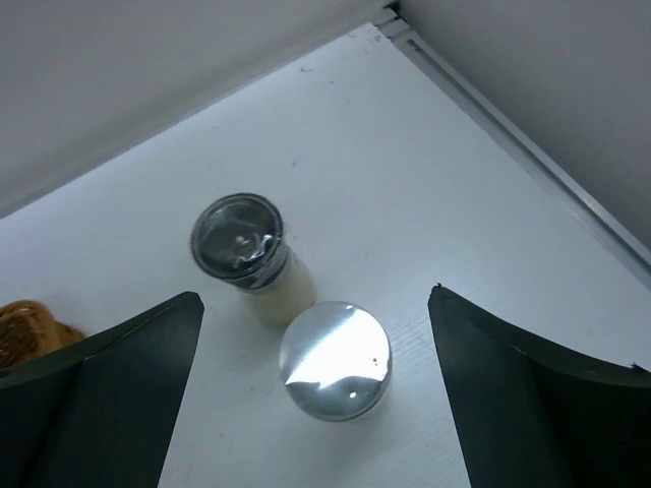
In gripper-forward terms, how far away is the silver-lidded bottle near [238, 244] from the tips, in millimeters? Answer in a sentence.
Answer: The silver-lidded bottle near [238, 244] lies ahead of the gripper tips, along the gripper axis, by 84 mm.
right of the claw: the silver-lidded bottle near [238, 244]? (yes/no)
Answer: no
